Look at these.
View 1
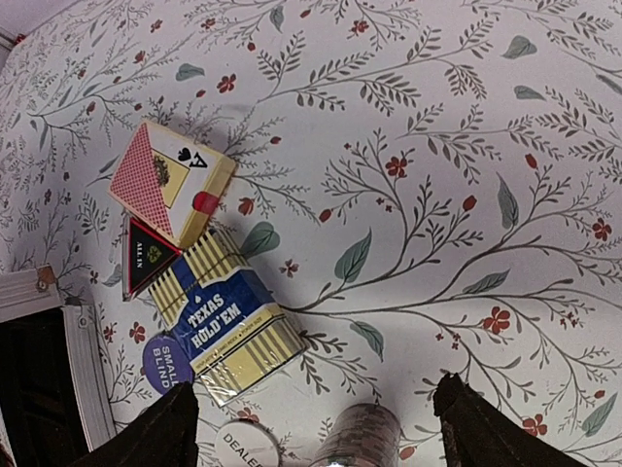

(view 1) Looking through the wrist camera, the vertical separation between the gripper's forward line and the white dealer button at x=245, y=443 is 11.5 centimeters down.
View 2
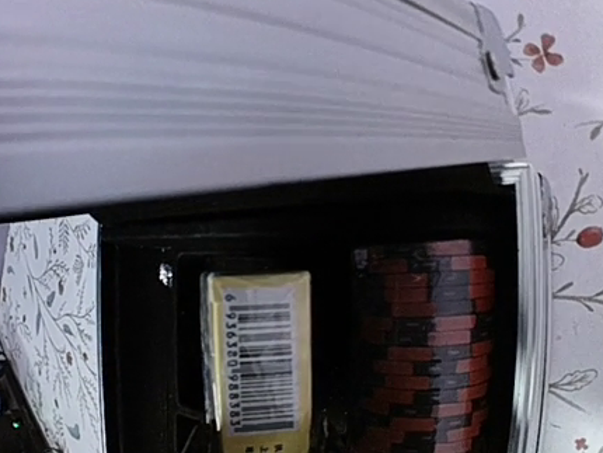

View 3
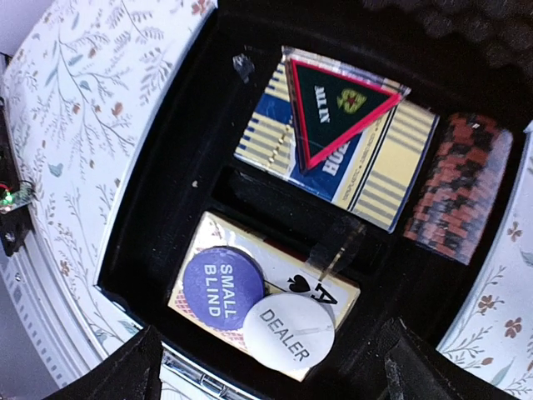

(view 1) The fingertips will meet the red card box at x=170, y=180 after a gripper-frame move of 9.4 centimeters left, 3.1 centimeters up and 13.6 centimeters forward.
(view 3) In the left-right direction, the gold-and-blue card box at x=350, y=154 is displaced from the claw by 3.9 centimeters right.
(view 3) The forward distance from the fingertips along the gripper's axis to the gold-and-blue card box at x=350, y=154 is 6.8 centimeters.
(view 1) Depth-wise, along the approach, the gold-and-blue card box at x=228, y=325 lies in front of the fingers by 7.7 centimeters.
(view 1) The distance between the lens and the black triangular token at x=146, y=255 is 21.8 centimeters.
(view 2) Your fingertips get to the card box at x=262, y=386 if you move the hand 0.1 centimeters left, 2.8 centimeters up and 0.8 centimeters back.
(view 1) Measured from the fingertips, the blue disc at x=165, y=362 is 15.8 centimeters away.
